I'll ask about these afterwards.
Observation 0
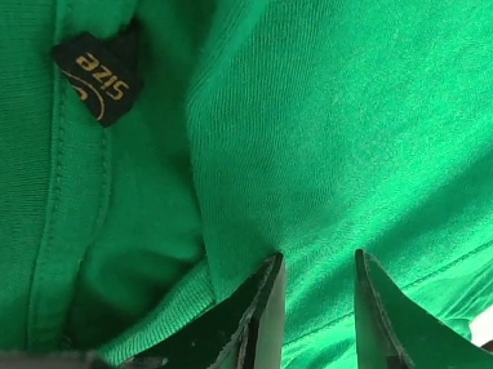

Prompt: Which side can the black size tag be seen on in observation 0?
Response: left

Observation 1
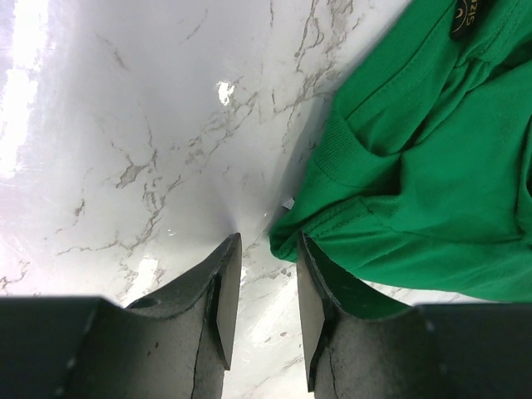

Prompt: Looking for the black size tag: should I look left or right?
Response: right

